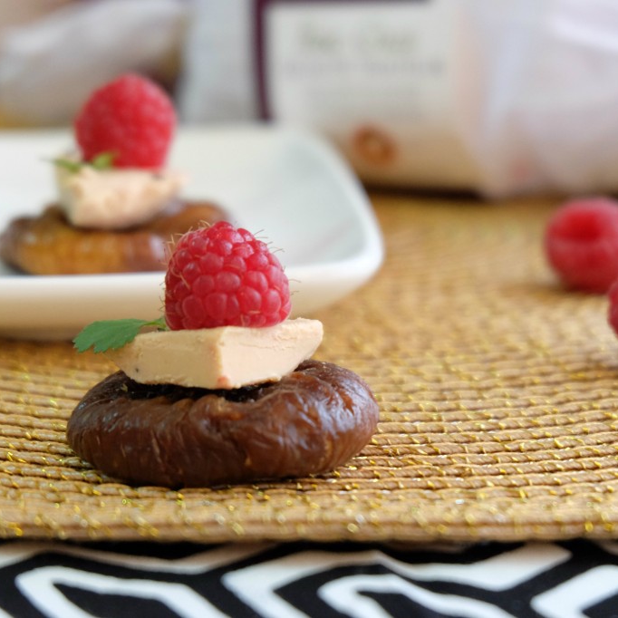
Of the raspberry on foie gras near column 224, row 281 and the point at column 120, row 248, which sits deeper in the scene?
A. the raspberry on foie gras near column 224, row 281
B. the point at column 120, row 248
B
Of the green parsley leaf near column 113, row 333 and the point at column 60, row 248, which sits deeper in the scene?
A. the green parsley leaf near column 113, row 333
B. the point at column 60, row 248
B
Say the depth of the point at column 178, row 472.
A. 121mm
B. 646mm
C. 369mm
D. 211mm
D
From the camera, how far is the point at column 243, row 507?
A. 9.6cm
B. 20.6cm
B
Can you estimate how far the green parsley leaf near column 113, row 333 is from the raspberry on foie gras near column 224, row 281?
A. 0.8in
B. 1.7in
A
